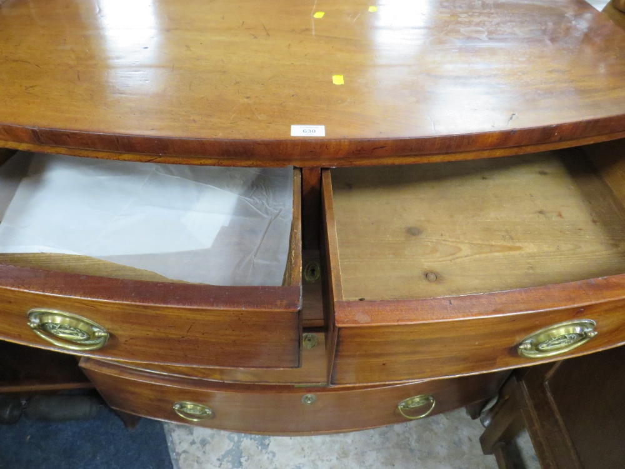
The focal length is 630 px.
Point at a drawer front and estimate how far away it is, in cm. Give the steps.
Pixel: (284, 400)
Edges: (100, 391), (494, 394)
Apparent span = √((494 - 100)² + (394 - 391)²) = 394 px
True span ≈ 87.0 cm
Depth = focal length · true span / apparent span = 630 · 87.0 / 394 = 139.1 cm
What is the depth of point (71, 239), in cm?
120.2
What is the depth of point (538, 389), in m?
1.443
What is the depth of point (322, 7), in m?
1.376
